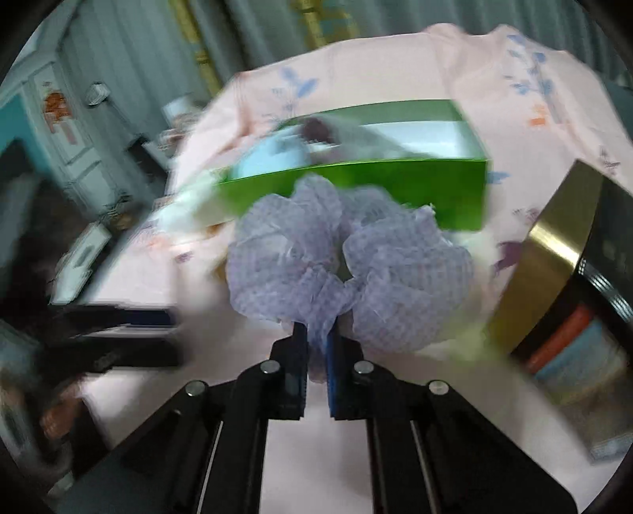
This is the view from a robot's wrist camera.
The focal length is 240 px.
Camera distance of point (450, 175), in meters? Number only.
0.151
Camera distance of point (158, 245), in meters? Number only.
0.339
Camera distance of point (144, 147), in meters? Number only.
0.983
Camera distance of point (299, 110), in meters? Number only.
0.506
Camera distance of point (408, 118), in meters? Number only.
0.289
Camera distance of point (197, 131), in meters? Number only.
0.580
